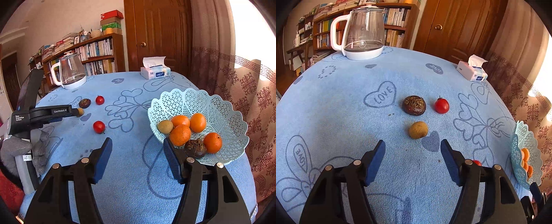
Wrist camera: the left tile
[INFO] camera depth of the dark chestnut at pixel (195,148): 14 centimetres.
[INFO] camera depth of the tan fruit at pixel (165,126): 18 centimetres.
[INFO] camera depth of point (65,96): 40 centimetres.
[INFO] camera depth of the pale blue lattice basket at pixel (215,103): 22 centimetres.
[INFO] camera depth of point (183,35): 91 centimetres.
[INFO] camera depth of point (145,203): 10 centimetres.
